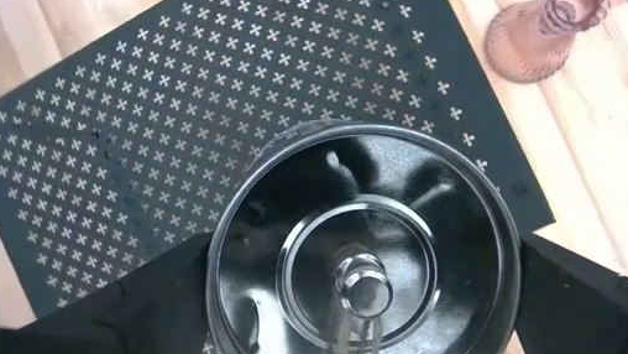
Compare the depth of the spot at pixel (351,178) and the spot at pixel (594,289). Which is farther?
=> The spot at pixel (351,178).
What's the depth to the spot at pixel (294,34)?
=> 231 millimetres.
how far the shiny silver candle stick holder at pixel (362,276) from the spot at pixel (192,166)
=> 182 millimetres.
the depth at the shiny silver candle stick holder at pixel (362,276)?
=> 86 millimetres.
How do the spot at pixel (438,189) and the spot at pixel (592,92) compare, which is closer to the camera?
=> The spot at pixel (438,189).
